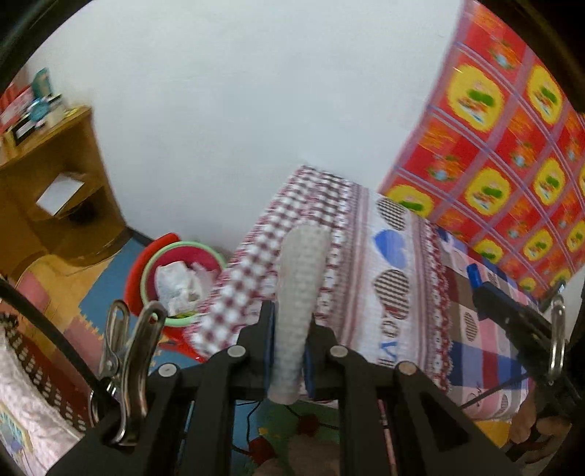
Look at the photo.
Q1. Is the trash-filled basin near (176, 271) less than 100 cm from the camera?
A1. yes

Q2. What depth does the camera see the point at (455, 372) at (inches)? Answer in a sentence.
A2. The camera sees the point at (455, 372) at a depth of 9 in.

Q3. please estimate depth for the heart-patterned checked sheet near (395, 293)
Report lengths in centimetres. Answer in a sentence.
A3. Relative to the camera, the heart-patterned checked sheet near (395, 293) sits at a depth of 30 cm.

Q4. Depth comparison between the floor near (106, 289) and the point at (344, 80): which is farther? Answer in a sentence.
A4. In terms of distance to the camera, between the floor near (106, 289) and the point at (344, 80) the larger belongs to the floor near (106, 289).

